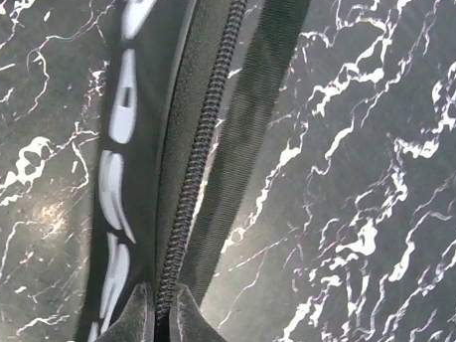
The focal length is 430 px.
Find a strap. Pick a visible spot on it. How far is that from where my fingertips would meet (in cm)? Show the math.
Where the fingertips would meet: at (163, 293), depth ≈ 14.9 cm
Strap: at (277, 30), depth ≈ 45.1 cm
Forward = object depth - fingertip depth = 45.1 - 14.9 = 30.2 cm
Right of the fingertips ≈ 11.7 cm
Down from the fingertips ≈ -23.7 cm
Distance = √(forward² + right² + down²) = √(30.2² + 11.7² + (-23.7)²) = 40.1 cm
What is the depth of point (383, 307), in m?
0.455
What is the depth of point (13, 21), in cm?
37.6
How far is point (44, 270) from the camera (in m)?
0.359
